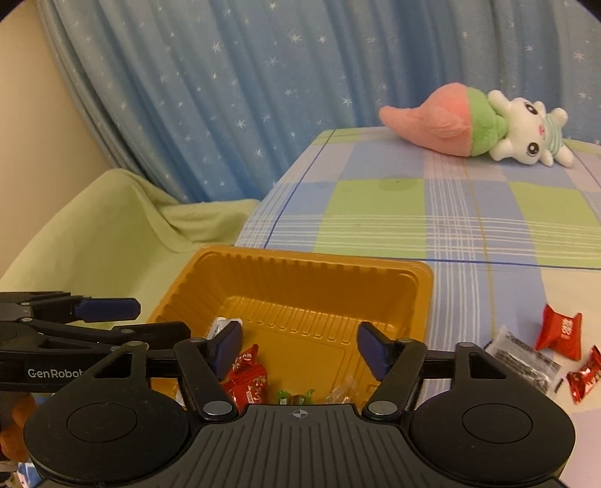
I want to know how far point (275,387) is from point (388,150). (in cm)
47.3 cm.

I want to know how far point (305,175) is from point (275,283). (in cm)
29.0 cm.

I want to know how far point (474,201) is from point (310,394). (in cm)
33.6 cm.

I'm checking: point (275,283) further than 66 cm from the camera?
Nope.

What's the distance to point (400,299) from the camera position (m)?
0.240 m.

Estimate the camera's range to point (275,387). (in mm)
253 mm.

